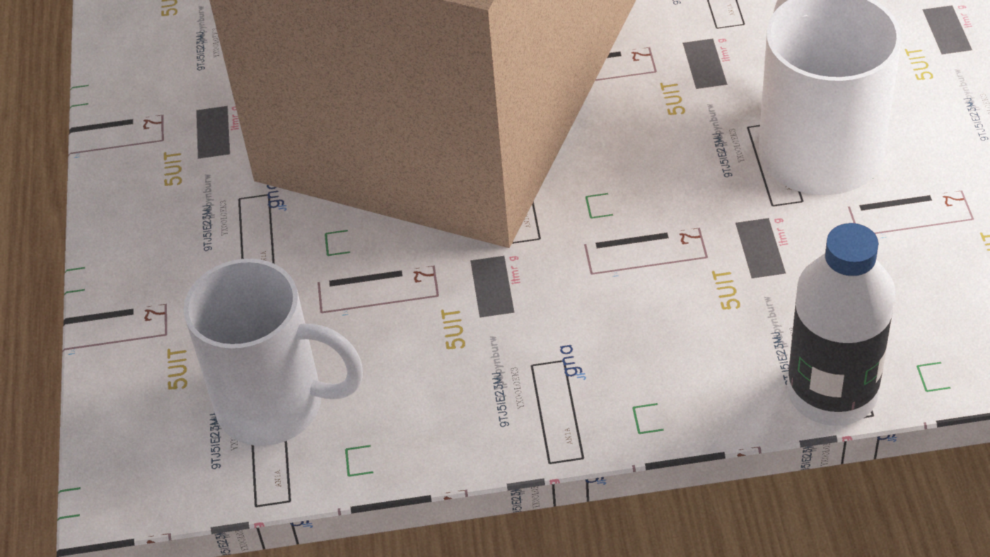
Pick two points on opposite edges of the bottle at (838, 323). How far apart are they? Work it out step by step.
Physical size ≈ 5.7 cm
Endpoints: (793, 318), (889, 329)
Size in pixels = √((889 - 793)² + (329 - 318)²) = 97 px
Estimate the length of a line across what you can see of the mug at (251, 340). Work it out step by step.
Physical size ≈ 12.0 cm
Endpoints: (203, 275), (312, 420)
Size in pixels = √((312 - 203)² + (420 - 275)²) = 181 px
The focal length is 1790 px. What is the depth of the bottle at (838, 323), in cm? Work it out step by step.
Depth = focal length · physical size / size in pixels = 1790 · 5.7 / 97 = 105.2 cm
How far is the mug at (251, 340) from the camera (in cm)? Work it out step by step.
Depth = focal length · physical size / size in pixels = 1790 · 12.0 / 181 = 118.7 cm
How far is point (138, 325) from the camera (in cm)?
122.4
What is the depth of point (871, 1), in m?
1.220
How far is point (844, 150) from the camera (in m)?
1.225
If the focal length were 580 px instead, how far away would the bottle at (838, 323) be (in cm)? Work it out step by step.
Depth = focal length · physical size / size in pixels = 580 · 5.7 / 97 = 34.1 cm
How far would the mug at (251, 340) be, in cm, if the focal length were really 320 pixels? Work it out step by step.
Depth = focal length · physical size / size in pixels = 320 · 12.0 / 181 = 21.2 cm
